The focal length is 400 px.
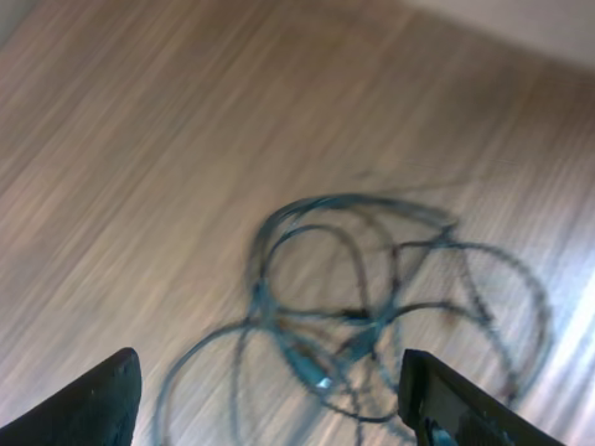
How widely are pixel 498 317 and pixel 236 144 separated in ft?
0.866

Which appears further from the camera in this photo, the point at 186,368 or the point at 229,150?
the point at 229,150

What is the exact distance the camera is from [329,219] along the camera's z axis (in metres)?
0.347

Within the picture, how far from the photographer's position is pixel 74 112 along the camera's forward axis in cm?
40.6

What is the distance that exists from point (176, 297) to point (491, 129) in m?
0.308

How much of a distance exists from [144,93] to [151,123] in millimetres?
37

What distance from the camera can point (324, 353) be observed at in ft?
1.049

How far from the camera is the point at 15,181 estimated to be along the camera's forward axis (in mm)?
393

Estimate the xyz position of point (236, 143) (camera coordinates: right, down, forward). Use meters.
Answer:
(-0.058, -0.075, 0.375)

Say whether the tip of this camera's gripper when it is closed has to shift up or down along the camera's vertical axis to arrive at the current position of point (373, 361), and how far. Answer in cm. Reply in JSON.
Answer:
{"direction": "down", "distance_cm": 7.2}

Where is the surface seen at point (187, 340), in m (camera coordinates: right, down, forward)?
(-0.092, 0.098, 0.333)

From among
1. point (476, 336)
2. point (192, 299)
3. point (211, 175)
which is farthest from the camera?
point (211, 175)

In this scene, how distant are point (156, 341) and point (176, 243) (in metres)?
0.086

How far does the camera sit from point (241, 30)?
40.8 centimetres

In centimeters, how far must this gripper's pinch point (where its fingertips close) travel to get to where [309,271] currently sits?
24.3

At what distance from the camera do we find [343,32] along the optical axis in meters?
0.393

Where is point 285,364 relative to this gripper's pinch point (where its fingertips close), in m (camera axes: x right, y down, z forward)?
(-0.004, 0.079, 0.226)

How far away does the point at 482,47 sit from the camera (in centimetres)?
37.4

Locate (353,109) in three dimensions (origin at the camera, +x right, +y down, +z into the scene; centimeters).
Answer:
(5.1, -10.4, 37.1)

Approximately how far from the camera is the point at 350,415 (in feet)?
1.006

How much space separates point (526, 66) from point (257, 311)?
0.319 meters

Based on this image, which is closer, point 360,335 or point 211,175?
point 360,335

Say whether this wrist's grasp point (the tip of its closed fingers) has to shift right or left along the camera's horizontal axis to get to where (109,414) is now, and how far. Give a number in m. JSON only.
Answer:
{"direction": "left", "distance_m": 0.031}

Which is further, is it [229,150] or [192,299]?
[229,150]

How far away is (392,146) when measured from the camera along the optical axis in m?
0.358

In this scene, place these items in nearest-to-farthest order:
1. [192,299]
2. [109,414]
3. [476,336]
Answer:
[109,414], [476,336], [192,299]

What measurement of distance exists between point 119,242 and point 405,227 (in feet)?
0.839
